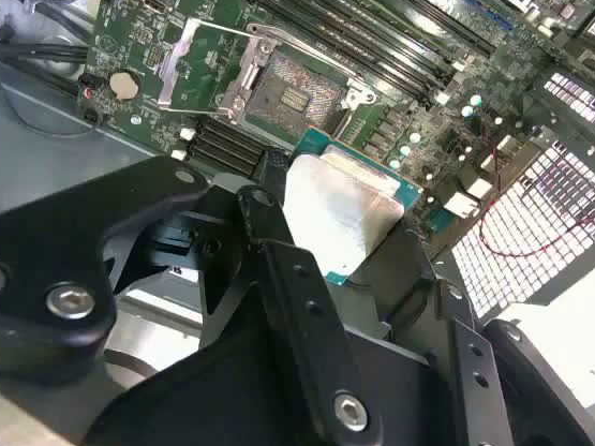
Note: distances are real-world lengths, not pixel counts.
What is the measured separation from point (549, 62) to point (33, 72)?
0.378 meters

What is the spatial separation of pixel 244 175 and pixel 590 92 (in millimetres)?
243

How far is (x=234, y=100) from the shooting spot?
1.021 ft

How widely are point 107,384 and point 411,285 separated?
0.089 m

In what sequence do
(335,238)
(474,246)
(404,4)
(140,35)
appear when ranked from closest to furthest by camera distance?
(335,238) → (404,4) → (140,35) → (474,246)

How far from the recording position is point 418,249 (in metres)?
0.134

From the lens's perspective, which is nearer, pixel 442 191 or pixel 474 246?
pixel 474 246

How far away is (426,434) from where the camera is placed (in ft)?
0.240

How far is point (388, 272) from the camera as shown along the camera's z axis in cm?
14.1

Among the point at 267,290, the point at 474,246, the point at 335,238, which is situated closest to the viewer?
the point at 267,290

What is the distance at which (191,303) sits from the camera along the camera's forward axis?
24.2cm

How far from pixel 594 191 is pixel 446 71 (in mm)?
123

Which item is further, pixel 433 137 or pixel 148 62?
pixel 433 137

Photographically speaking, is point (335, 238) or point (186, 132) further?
point (186, 132)

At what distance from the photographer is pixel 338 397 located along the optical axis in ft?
0.206

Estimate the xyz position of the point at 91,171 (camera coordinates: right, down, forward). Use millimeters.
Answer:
(-140, -35, 292)

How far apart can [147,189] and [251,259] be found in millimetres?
27

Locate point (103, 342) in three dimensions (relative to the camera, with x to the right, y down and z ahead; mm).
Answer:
(-28, 17, 62)

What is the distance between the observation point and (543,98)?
0.288m

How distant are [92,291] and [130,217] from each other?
0.87 inches

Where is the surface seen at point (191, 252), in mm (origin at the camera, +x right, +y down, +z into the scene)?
(-26, 7, 105)

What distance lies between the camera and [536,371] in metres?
0.098

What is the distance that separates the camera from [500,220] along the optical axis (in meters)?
0.303
